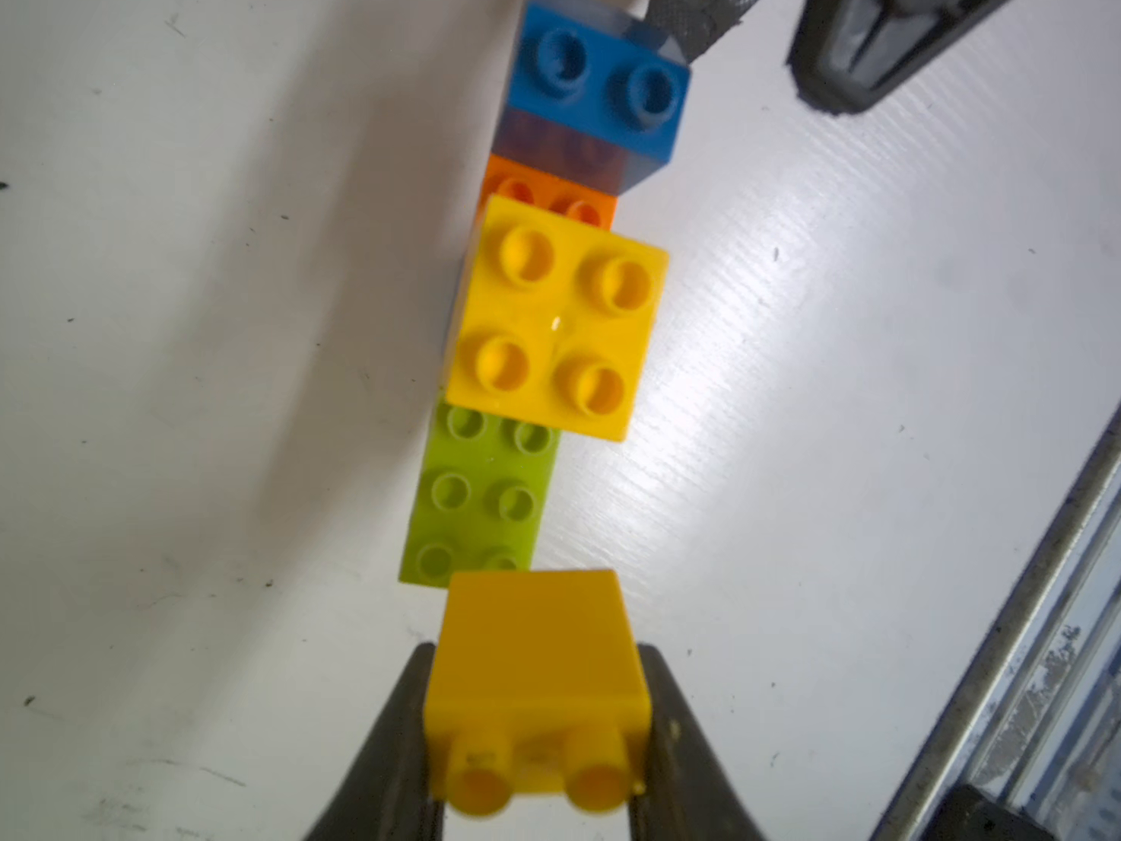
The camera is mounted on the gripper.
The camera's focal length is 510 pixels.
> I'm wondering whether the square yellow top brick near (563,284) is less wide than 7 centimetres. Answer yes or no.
yes
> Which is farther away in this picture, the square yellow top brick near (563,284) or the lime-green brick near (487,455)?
the lime-green brick
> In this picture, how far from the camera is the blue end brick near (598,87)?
9.0 centimetres
